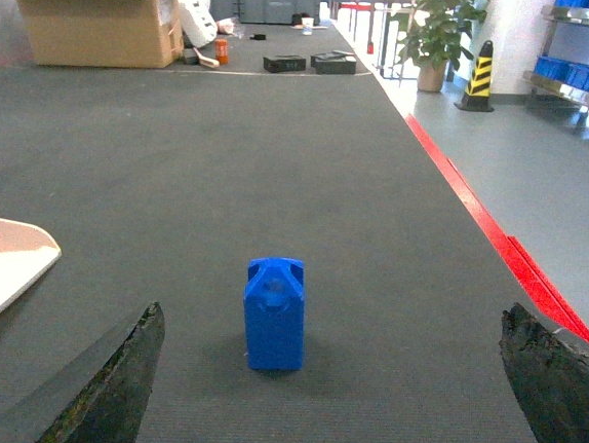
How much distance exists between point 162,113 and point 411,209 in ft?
2.139

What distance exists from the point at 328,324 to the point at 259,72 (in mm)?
1171

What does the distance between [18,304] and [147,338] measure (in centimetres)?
39.8

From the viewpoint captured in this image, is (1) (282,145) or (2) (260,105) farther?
(2) (260,105)

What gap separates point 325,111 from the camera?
39.74 inches

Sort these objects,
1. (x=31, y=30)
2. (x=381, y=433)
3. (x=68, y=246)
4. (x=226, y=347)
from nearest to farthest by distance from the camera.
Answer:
(x=381, y=433) < (x=226, y=347) < (x=68, y=246) < (x=31, y=30)

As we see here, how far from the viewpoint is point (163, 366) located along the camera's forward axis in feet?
1.108

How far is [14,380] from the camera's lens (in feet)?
1.067

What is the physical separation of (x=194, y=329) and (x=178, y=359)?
0.113 ft

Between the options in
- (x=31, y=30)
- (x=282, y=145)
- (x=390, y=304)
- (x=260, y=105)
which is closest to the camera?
(x=390, y=304)

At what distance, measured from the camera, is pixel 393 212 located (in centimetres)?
58.6

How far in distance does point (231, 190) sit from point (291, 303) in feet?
1.176

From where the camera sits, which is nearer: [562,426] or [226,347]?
[562,426]

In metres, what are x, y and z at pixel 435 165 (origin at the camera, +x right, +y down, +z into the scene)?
(0.254, -0.100, 0.741)

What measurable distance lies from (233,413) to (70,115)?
2.907 ft

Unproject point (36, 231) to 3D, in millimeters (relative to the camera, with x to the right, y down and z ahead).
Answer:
(-295, 12, 465)

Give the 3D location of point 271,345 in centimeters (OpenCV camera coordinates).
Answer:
(-1.8, 9.8, 32.1)

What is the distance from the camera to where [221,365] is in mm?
339

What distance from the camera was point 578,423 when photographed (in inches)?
2.97

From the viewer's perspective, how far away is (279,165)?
72.0 cm

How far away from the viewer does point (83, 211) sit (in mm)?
563

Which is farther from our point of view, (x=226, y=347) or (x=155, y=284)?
(x=155, y=284)

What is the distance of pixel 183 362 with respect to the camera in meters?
0.342
